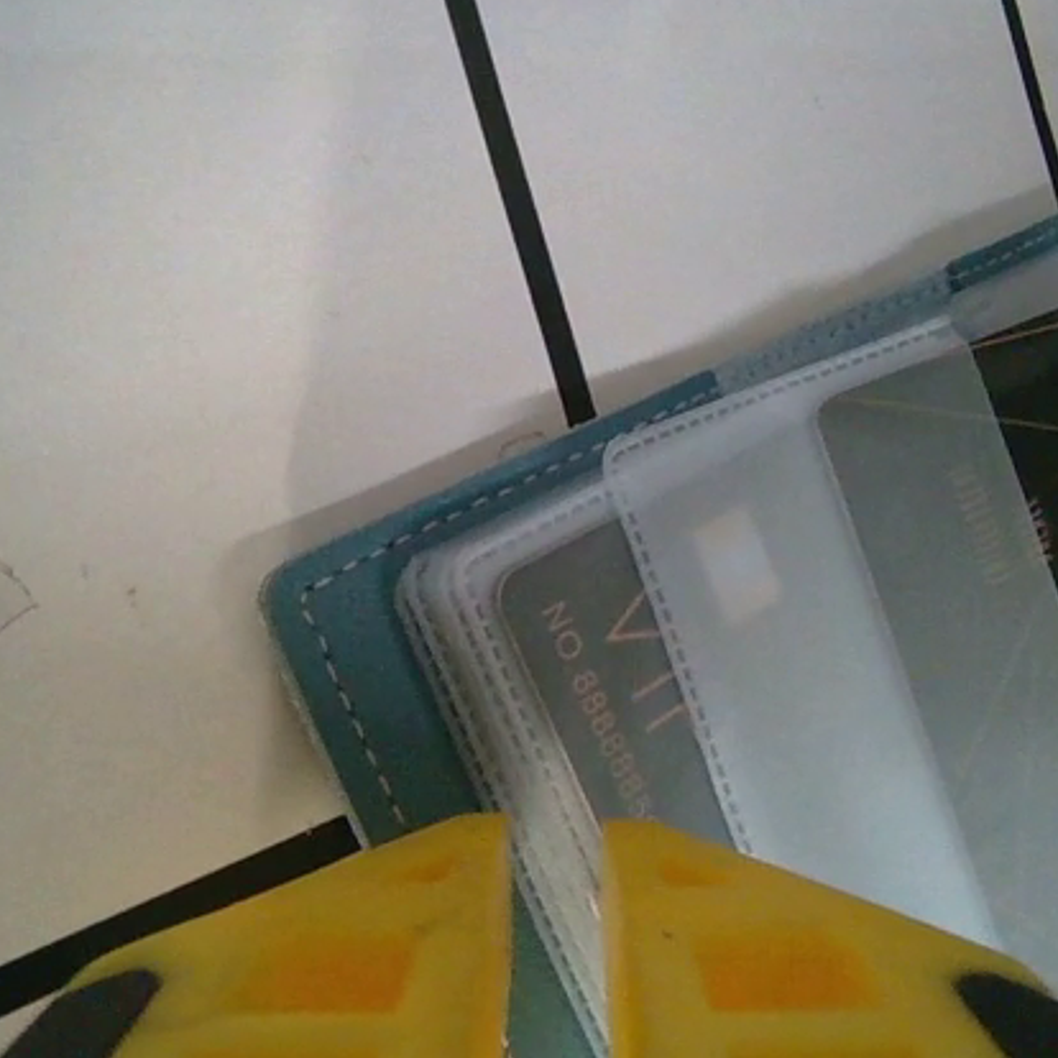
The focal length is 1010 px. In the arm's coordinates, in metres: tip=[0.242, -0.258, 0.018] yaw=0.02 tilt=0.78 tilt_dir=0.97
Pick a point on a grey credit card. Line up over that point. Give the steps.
Grey credit card: pixel (578, 622)
Spot straight below the gripper: (541, 865)
Error right in the image ~ 0.002 m
Error up in the image ~ 0.023 m
Image right, in the arm's axes = (cos(yaw), sin(yaw)) = (cos(0.02), sin(0.02)) = (1.000, 0.020)
Image up, in the arm's axes = (-sin(yaw), cos(yaw)) = (-0.020, 1.000)
Move = error right * image right + error up * image up = 0.002 * (1.000, 0.020) + 0.023 * (-0.020, 1.000) = (0.002, 0.023) m
Goal = tip + move = (0.242, -0.258) + (0.002, 0.023) = (0.244, -0.235) m
Distance to move = sqrt(0.002**2 + 0.023**2) = 0.023 m
Lined up before the move (within 0.02 m)? 0.023 >= 0.02, so no
